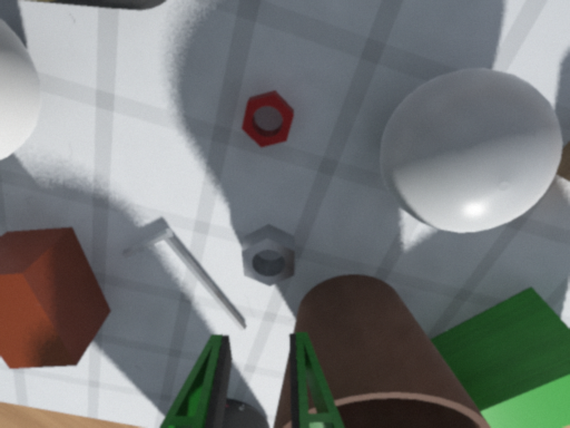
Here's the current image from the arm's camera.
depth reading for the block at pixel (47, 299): 15.4 centimetres
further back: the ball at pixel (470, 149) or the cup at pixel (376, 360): The cup
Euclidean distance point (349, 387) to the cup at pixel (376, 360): 1.6 centimetres
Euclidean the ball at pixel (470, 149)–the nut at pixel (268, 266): 11.1 centimetres
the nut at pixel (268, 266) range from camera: 17.7 centimetres
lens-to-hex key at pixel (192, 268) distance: 18.0 centimetres
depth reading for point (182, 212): 16.9 centimetres
